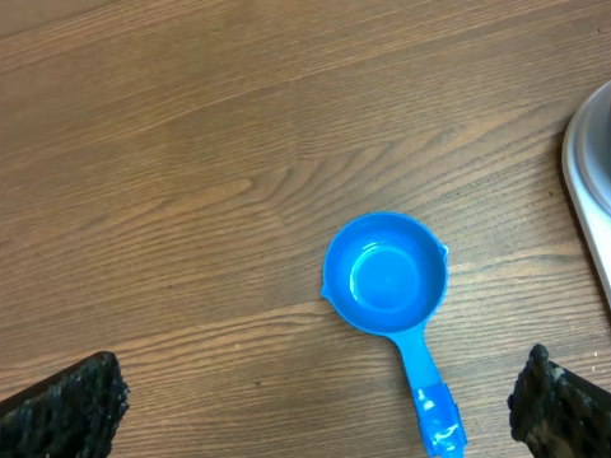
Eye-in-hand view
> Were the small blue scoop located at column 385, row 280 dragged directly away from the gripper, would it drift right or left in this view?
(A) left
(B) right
B
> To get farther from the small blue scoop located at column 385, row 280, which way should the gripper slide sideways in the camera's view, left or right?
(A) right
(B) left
B
